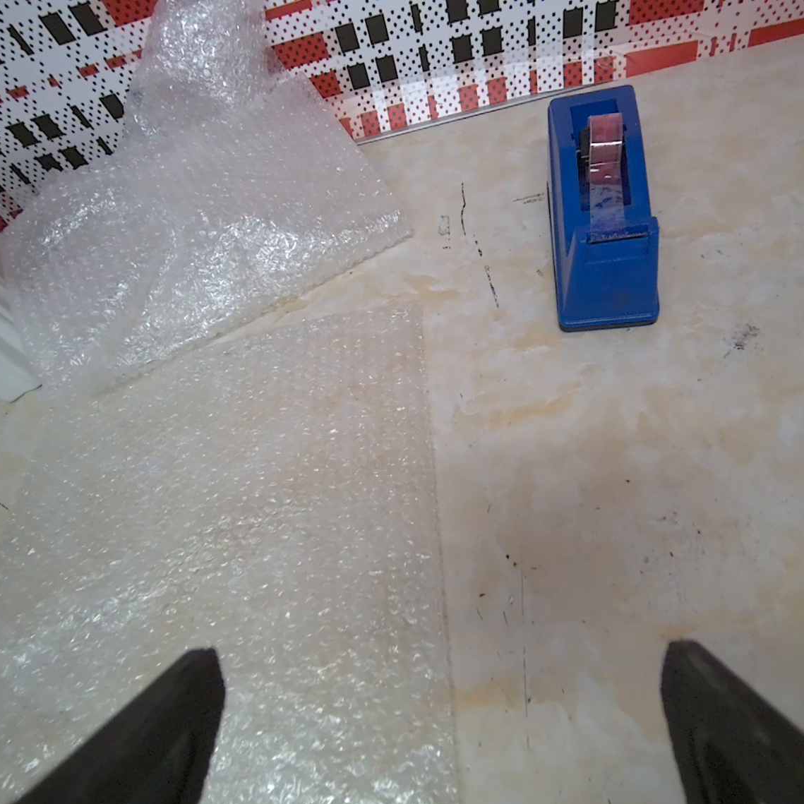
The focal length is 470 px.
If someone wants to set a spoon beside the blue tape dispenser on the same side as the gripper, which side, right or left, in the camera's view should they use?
Left.
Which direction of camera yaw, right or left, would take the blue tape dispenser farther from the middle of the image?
Left.
